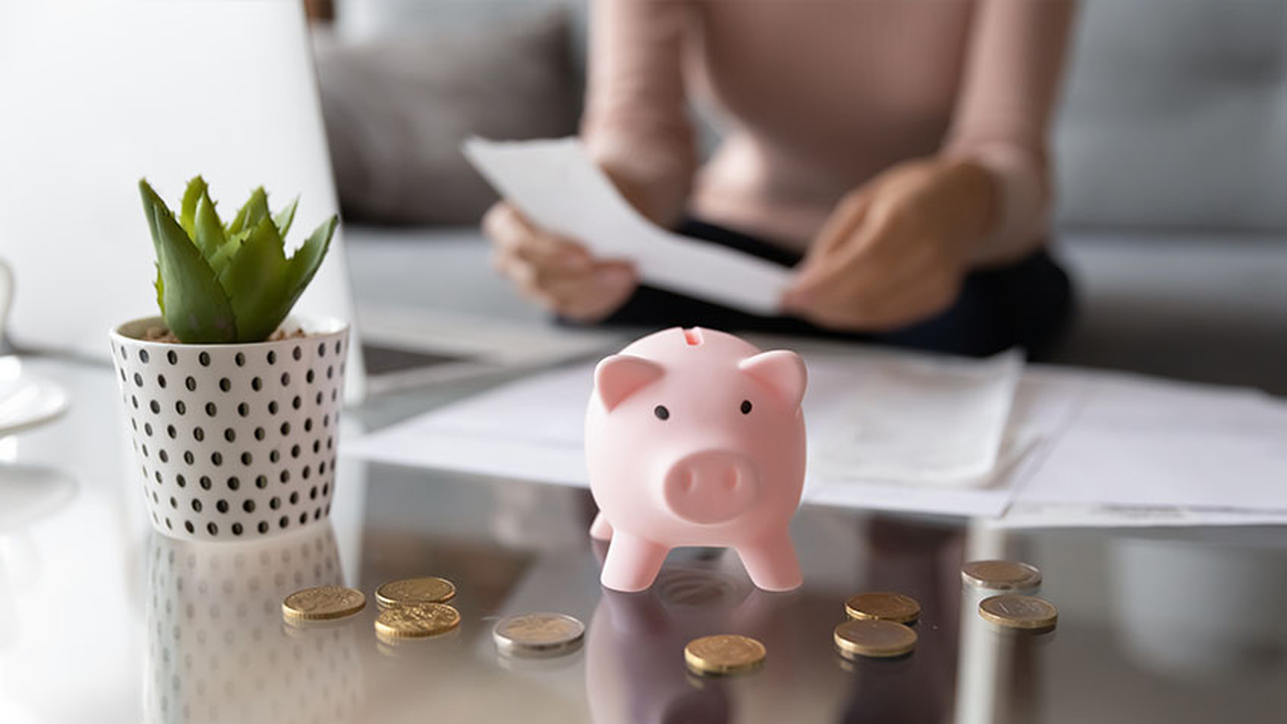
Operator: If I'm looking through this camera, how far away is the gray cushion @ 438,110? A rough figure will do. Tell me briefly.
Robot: 183 centimetres, roughly.
